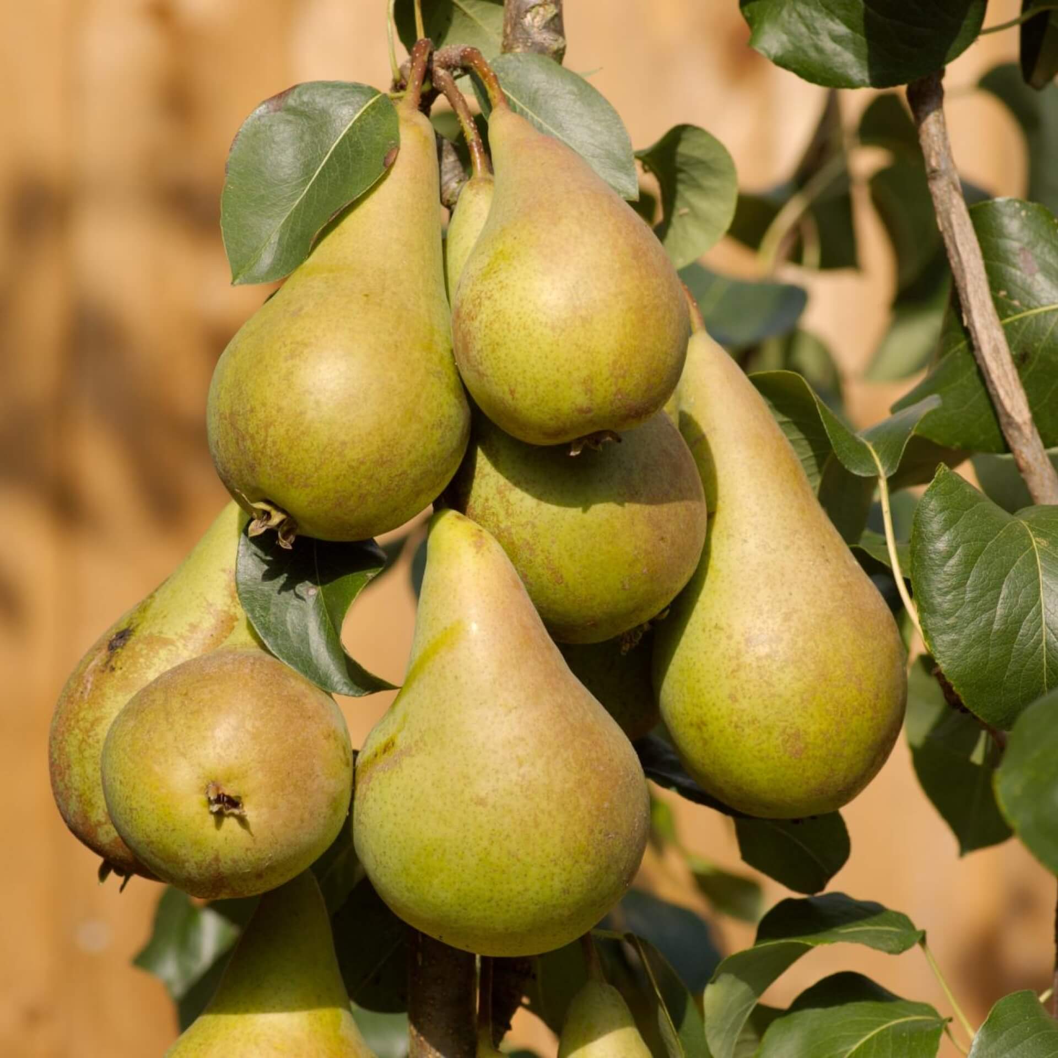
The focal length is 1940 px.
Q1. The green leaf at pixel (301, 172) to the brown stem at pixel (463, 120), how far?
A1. Just about 42 mm.

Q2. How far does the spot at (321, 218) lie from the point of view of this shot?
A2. About 464 mm from the camera.

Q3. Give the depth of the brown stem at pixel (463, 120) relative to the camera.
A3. 480 mm or so.

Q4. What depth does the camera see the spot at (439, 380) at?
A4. It's about 443 mm away.

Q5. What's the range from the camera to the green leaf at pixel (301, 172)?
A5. The camera is 475 mm from the green leaf at pixel (301, 172).

